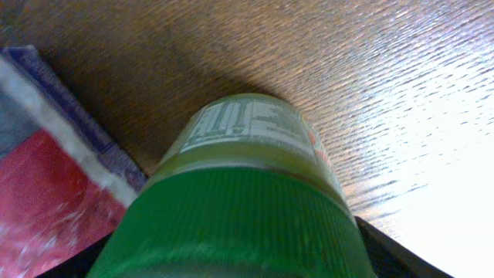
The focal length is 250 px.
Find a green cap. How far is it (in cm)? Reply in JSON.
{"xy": [224, 222], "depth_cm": 5.0}
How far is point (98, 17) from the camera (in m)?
0.102
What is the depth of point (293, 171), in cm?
6.5
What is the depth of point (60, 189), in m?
0.086
